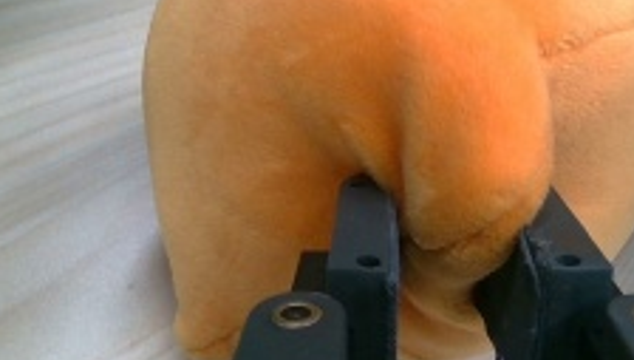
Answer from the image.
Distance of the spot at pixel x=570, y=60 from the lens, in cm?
Looks like 10.1 cm.
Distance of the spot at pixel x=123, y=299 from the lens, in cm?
Looks like 15.9 cm.
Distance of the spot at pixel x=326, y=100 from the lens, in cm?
Looks like 9.2 cm.
